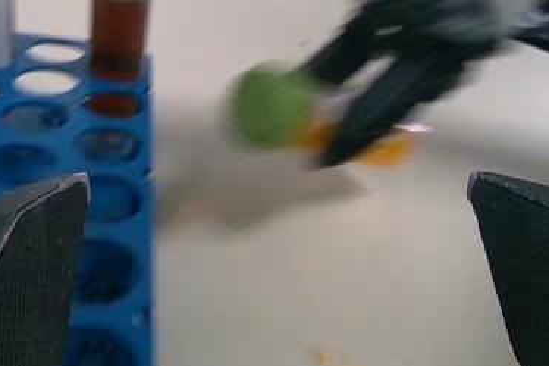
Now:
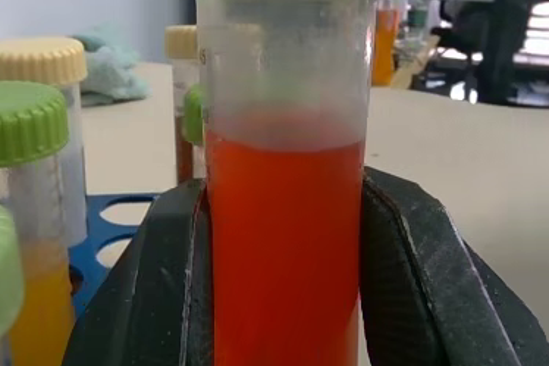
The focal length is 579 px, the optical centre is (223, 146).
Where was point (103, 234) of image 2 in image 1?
[23, 65]
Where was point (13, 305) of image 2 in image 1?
out of view
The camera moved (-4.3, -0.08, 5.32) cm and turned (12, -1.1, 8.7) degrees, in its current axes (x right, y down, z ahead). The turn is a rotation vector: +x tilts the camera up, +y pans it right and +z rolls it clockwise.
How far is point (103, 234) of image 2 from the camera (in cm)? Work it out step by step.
Same point in image 1: (23, 65)
Lens distortion: small
Corrected for the turn = (23, 65) rotated by (-12, 1.1, -8.7) degrees = (35, 217)
Disparity in x = 35 - 103 = -68 px
Pixels from centre = 35 - 223 = -188 px
Depth = (focal length * move right - pixels from centre * move ahead) / disparity = (579 * (-4.3) - (-188) * 5.32) / (-68) = (-2489.7 - (-1000.16)) / (-68) = -1489.54 / (-68) = 21.9 cm
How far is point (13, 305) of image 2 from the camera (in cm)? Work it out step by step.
Same point in image 1: out of view, so can't triangulate
Depth by eye: about 7.3 cm
